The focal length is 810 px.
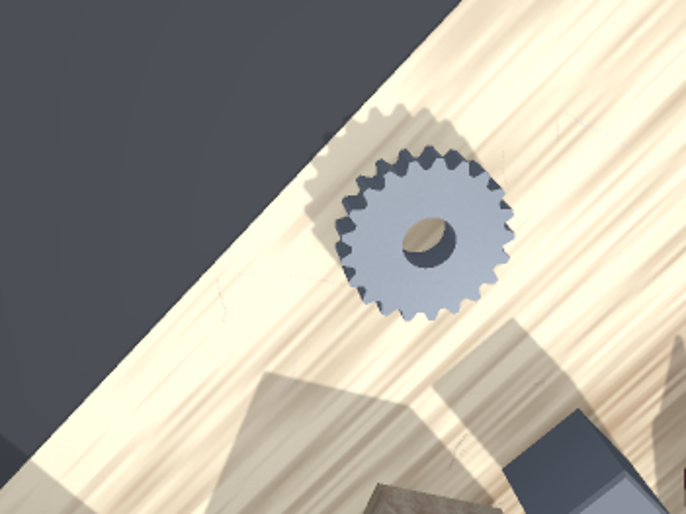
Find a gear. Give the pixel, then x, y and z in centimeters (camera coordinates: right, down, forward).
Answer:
(415, 200), at (1.3, -1.0, 14.8)

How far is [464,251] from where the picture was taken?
15.5cm

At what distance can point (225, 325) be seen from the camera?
160mm

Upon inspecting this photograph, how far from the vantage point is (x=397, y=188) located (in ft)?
0.481

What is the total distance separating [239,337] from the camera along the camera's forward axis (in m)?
0.162

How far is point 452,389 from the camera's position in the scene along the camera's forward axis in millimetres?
178

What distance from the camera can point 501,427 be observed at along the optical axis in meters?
0.185

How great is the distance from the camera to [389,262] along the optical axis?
0.153 m

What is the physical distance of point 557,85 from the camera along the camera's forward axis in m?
0.151

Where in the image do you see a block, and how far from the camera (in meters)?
(587, 499), 0.169 meters

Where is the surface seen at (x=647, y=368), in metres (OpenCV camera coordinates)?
(0.069, 0.025, 0.186)
